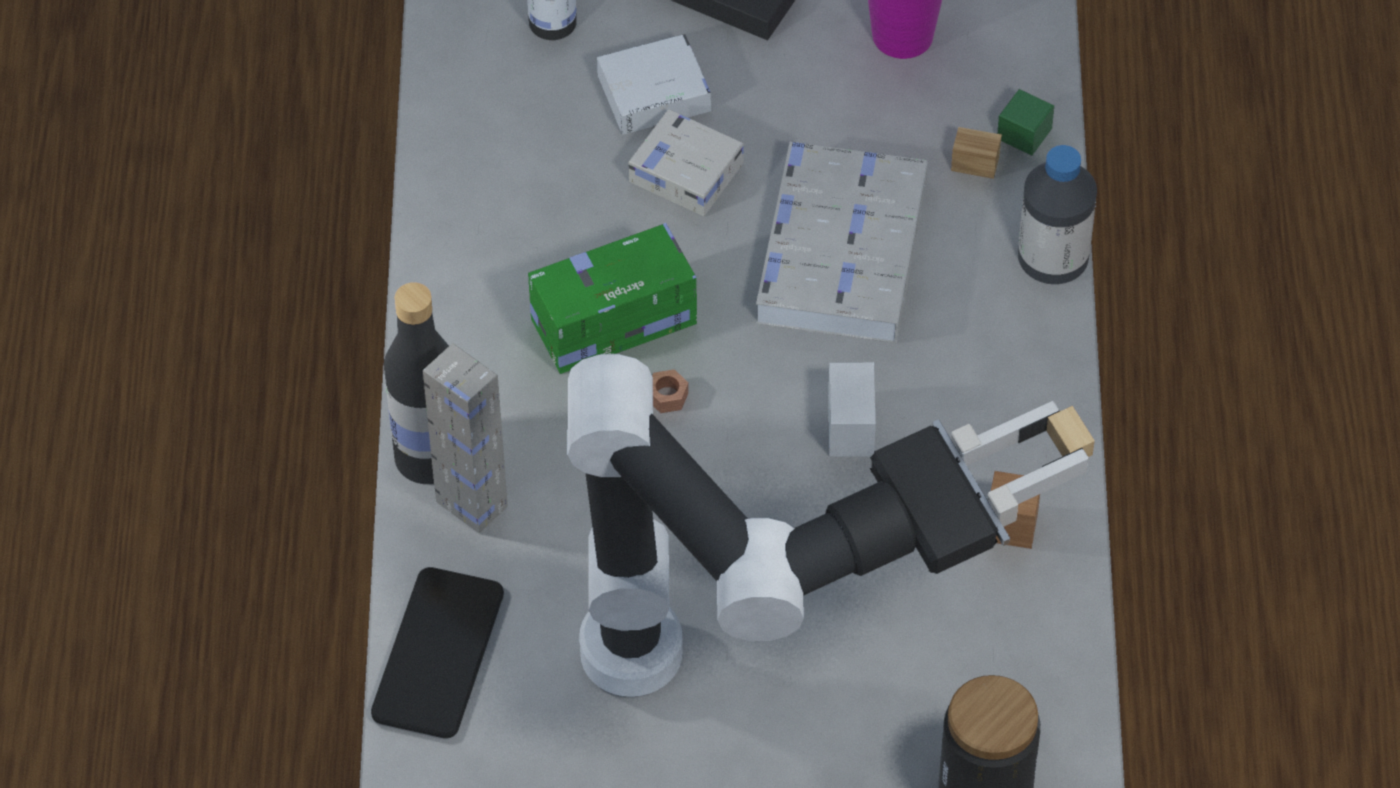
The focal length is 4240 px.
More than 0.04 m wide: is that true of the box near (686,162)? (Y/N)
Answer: Y
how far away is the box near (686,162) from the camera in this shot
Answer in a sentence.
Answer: It's about 3.78 m away.
